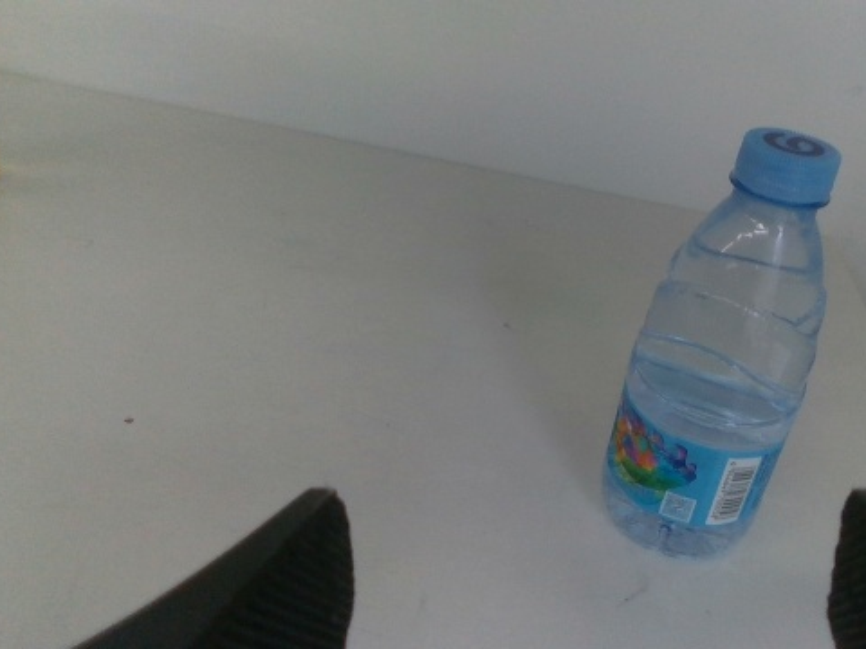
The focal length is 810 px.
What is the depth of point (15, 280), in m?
0.390
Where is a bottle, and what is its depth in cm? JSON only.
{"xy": [726, 343], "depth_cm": 26.6}
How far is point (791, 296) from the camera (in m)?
0.259
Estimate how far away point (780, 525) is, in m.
0.346
